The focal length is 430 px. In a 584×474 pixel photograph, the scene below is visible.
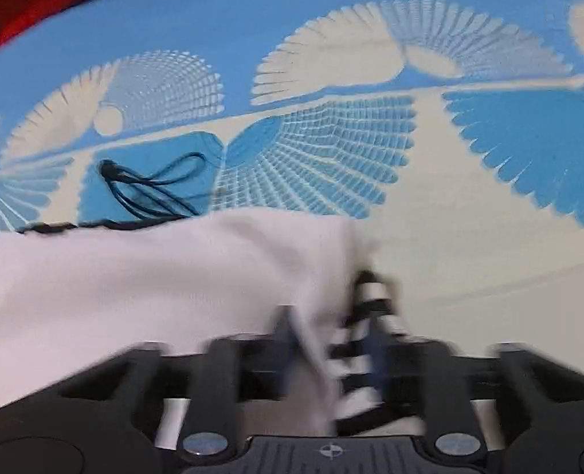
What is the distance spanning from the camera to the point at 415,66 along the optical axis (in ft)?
1.063

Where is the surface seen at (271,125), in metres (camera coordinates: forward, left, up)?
(0.317, 0.016, 0.084)

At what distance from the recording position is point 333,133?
0.298 metres

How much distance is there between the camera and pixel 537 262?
20.6 centimetres

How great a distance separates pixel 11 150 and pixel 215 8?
298 mm

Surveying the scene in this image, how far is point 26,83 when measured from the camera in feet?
1.637

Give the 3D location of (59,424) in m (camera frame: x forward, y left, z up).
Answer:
(0.059, 0.039, -0.031)

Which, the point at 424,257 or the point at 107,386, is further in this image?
the point at 424,257

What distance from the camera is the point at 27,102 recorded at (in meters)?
0.462

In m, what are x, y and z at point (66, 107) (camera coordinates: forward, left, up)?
(0.422, 0.258, 0.142)

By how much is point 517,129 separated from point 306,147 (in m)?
0.150

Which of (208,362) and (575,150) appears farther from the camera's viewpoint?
(575,150)

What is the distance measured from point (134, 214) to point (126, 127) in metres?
0.113

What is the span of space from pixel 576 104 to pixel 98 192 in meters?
0.381

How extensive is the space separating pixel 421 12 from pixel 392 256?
0.286m

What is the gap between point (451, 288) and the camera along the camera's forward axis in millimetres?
211

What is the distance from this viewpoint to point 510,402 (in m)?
0.068

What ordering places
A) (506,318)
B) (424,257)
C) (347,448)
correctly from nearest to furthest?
(347,448) → (506,318) → (424,257)

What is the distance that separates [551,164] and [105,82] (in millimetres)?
442

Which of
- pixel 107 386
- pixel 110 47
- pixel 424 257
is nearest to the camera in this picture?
pixel 107 386

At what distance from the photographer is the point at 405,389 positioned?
0.276 ft

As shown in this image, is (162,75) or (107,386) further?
(162,75)

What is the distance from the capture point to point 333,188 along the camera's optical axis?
0.883 ft
